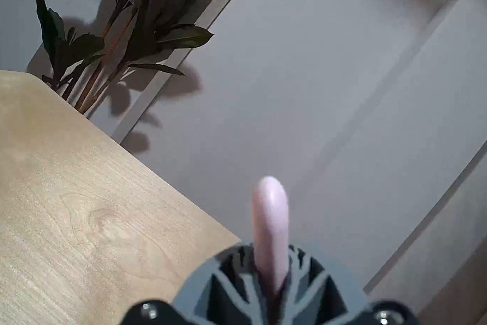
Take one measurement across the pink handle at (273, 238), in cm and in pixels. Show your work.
Actual span ≈ 1.1 cm
Edges: (252, 238), (289, 238)
Span in pixels = 289 - 252 = 37 px
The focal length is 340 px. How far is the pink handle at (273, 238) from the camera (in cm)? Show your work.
Distance from the camera = focal length * actual span / span in pixels = 340 * 1.1 / 37 = 10.1 cm
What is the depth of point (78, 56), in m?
1.194
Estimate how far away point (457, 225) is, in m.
1.904
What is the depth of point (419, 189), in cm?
167.4
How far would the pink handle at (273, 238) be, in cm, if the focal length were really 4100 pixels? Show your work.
Distance from the camera = focal length * actual span / span in pixels = 4100 * 1.1 / 37 = 121.9 cm
